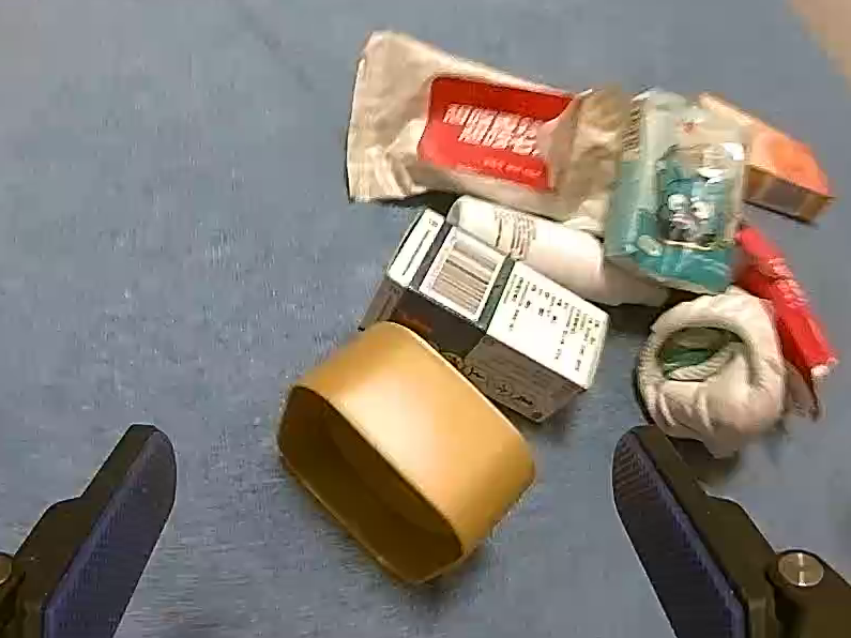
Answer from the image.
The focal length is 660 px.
An arrow in the image starts at the teal packet at (679, 198) and ends at the brown paper cup. Ignoring vertical movement, which way does it point, left or right?
left
If someone said the brown paper cup is farther from the camera than the teal packet at (679, 198), would they be right or wrong?
wrong
If a grayscale depth render shows close things white and distant things black, which would be blacker, the brown paper cup or the teal packet at (679, 198)?
the teal packet
Which direction, right or left, in the image should the teal packet at (679, 198) be carried to place it onto the red-labelled white wrapper?
left
